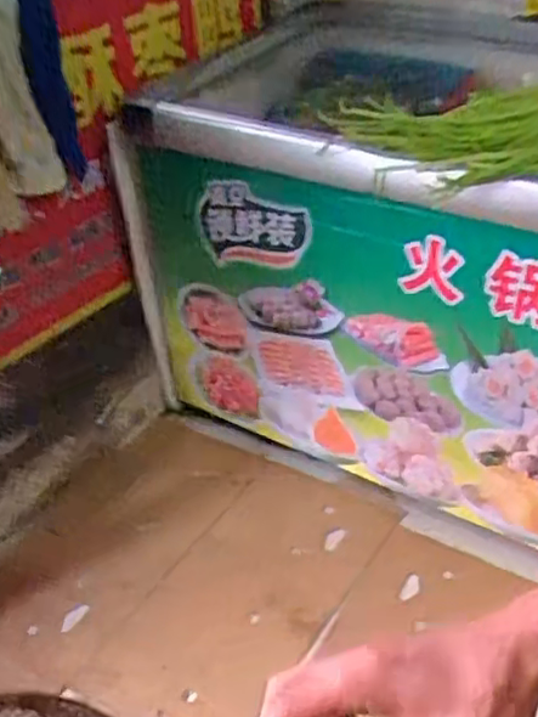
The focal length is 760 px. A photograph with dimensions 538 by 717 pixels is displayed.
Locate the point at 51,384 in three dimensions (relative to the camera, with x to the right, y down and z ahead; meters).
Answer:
(-0.510, 0.063, 1.772)

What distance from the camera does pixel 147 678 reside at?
140.1 centimetres

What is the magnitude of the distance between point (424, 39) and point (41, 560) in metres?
1.38

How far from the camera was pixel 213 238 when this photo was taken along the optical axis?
1.58m

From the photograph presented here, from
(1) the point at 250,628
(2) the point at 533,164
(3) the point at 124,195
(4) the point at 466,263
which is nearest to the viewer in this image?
(2) the point at 533,164

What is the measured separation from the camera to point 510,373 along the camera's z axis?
135.7 centimetres

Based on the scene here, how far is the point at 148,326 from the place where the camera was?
71.65 inches

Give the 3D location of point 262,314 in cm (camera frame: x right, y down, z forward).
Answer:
(-1.4, -8.9, 161.8)

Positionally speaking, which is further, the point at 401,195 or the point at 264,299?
the point at 264,299

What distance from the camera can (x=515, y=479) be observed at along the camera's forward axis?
1474 millimetres

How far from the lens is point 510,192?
117.8 centimetres

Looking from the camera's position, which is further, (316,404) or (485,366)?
(316,404)

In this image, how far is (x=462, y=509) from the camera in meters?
1.59

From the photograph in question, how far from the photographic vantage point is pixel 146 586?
159.2 centimetres

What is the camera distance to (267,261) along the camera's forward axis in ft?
5.12

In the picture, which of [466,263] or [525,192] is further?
[466,263]

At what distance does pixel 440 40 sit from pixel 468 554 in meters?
1.08

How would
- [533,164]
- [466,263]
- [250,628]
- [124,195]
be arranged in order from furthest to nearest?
[124,195] → [250,628] → [466,263] → [533,164]

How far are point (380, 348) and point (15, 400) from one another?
827mm

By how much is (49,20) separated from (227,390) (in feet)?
2.71

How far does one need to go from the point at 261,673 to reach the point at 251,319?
726 mm

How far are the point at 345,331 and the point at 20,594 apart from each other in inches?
33.88

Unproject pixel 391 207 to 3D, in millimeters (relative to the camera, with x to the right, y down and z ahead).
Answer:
(201, -245, 1305)
